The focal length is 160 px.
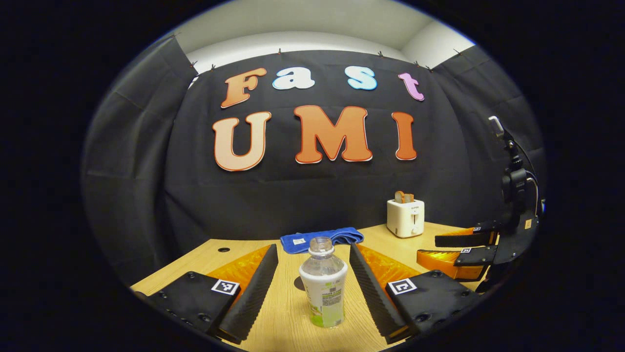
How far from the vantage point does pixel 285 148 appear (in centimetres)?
64.3

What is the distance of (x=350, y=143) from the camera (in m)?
0.680

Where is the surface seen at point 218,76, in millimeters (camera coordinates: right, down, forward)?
(-591, -726, 624)

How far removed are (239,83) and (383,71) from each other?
904 mm

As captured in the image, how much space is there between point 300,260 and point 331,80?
94.1cm

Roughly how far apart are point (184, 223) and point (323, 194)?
0.757 m

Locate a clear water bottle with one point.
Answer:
(322,285)

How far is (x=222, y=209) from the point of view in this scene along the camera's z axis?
62.2 centimetres

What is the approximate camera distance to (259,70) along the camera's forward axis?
25.86 inches

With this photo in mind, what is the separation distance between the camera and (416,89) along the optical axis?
0.711 metres

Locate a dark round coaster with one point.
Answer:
[298, 282]

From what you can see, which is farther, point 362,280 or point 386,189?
point 386,189

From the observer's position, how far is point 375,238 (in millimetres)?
571

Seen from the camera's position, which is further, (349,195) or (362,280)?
(349,195)

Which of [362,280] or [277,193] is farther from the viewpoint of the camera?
[277,193]

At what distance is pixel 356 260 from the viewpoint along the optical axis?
11.9cm

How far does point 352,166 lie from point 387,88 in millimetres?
602

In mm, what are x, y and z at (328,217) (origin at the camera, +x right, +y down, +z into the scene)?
(74, 203, 706)

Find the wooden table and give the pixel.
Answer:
(283,322)

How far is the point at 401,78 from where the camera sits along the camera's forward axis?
711 millimetres
